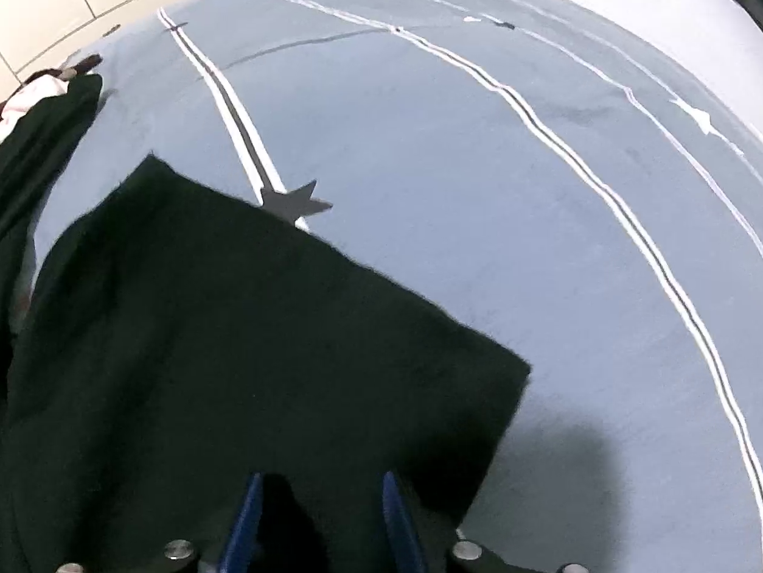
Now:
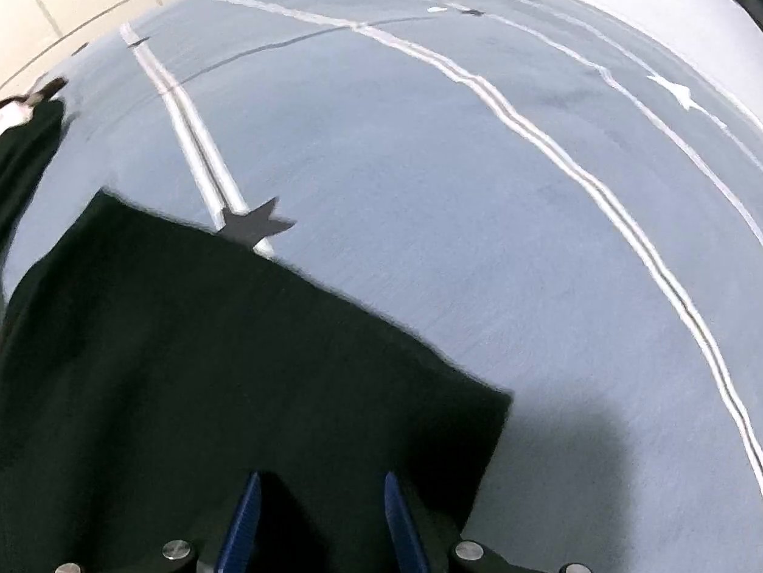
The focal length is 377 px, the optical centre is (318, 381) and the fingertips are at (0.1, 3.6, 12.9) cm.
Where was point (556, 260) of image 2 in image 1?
[570, 259]
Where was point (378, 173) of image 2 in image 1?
[411, 168]
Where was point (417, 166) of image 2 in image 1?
[447, 165]
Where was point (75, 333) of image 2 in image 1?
[109, 296]
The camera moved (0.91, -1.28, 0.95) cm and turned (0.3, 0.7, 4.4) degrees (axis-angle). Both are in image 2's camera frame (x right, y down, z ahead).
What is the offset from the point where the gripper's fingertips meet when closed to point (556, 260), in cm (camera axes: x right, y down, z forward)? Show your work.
Match in image 1: (570, 259)
Lens distortion: too large to triangulate
Depth ≈ 13.9 cm
Right of the camera ≈ 10.7 cm
Down from the camera ≈ -5.5 cm
Offset = (right, down, depth) - fingertips = (10.7, -5.5, 13.9) - (0.1, 3.6, 12.9) = (10.6, -9.1, 1.0) cm
Between the fingers? no
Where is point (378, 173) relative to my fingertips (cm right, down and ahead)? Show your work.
Match in image 1: (411, 168)
Lens distortion: too large to triangulate
Depth ≈ 17.2 cm
Right of the camera ≈ 3.1 cm
Down from the camera ≈ -10.7 cm
Offset = (right, down, depth) - fingertips = (3.1, -10.7, 17.2) - (0.1, 3.6, 12.9) = (3.0, -14.3, 4.3) cm
Between the fingers? no
